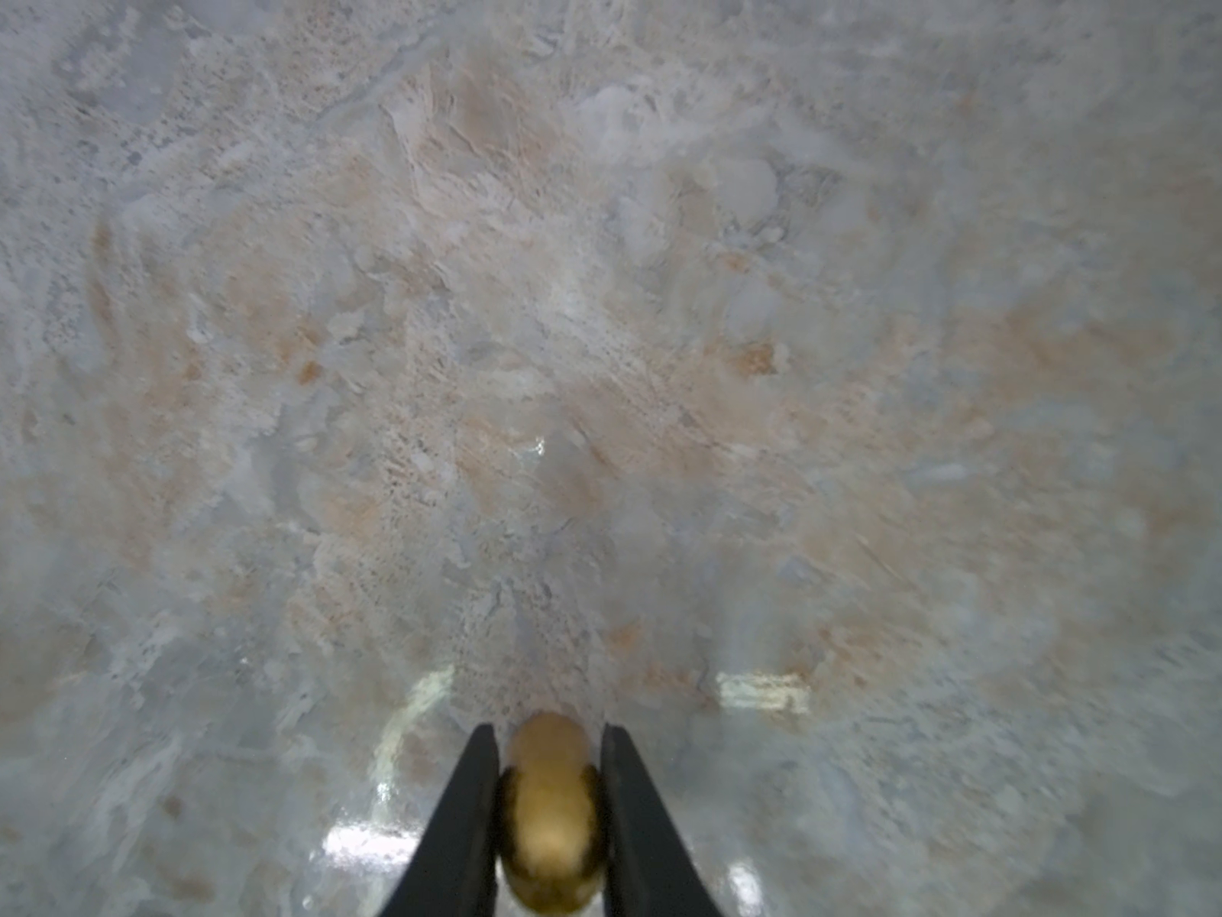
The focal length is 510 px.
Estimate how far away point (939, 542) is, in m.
0.103
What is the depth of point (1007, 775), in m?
0.102
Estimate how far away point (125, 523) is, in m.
0.114
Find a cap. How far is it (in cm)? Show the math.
Pixel: (550, 811)
Endpoints: (501, 813), (599, 813)
Size in pixels = 599 - 501 = 98 px
Physical size ≈ 1.5 cm
Depth = focal length * physical size / size in pixels = 510 * 1.5 / 98 = 7.8 cm
